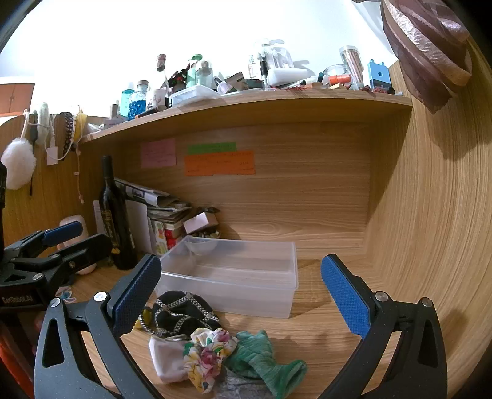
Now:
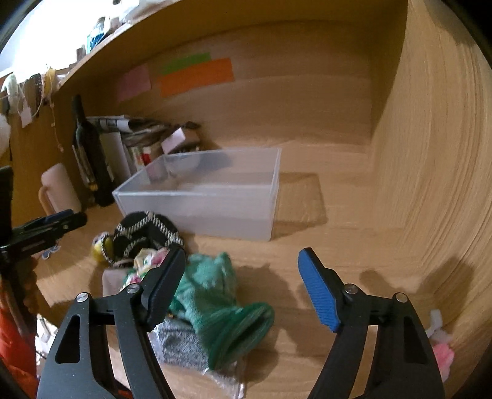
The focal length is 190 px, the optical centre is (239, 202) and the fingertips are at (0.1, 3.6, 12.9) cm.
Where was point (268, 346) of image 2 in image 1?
[299, 389]
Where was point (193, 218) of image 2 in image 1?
[223, 299]
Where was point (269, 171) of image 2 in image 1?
[283, 259]
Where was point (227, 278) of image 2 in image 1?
[271, 347]
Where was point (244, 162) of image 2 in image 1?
[260, 251]
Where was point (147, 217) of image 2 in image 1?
[185, 297]
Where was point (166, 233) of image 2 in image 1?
[203, 311]
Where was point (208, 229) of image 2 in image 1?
[236, 309]
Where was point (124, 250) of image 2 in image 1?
[173, 325]
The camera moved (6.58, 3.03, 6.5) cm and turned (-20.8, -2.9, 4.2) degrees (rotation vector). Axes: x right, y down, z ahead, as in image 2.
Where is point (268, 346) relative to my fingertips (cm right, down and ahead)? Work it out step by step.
Same point in image 1: (299, 389)
Lens distortion: too large to triangulate
Depth ~ 13.1 cm
Right of the camera ~ 2.6 cm
Down from the camera ~ 12.9 cm
Offset = (right, down, depth) - fingertips = (2.6, 12.9, 13.1) - (0.1, 3.6, 12.9) = (2.5, 9.3, 0.2) cm
Would closing now pinch that exact spot? no
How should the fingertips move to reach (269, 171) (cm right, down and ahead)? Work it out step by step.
Same point in image 1: (283, 259)
Lens distortion: too large to triangulate
Depth ~ 35.9 cm
Right of the camera = (x - centre x) * depth / focal length = (269 - 239) * 35.9 / 190 = 5.7 cm
Down from the camera = (y - centre y) * depth / focal length = (171 - 202) * 35.9 / 190 = -5.9 cm
Offset = (right, down, depth) - fingertips = (5.7, -5.9, 35.9) - (0.1, 3.6, 12.9) = (5.6, -9.5, 23.0) cm
Would closing now pinch that exact spot? no
